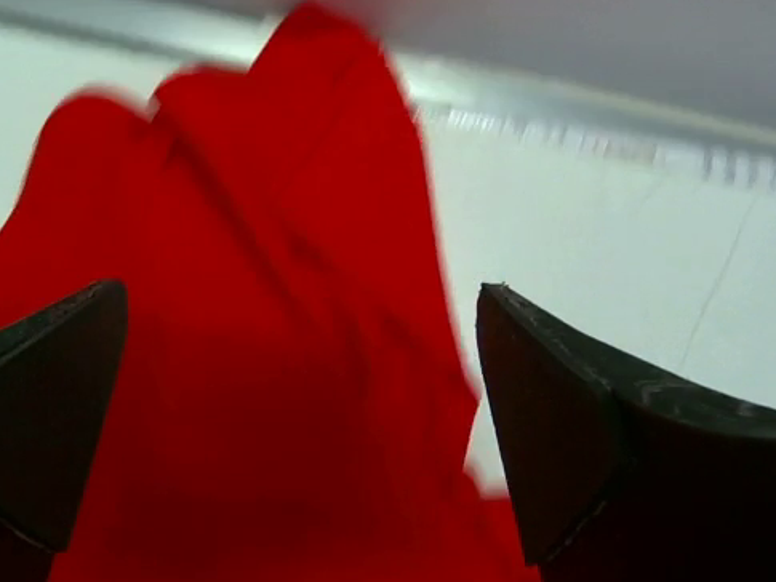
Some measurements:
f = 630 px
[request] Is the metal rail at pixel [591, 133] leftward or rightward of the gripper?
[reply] right
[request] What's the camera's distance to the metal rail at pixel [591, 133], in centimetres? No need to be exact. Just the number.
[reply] 28
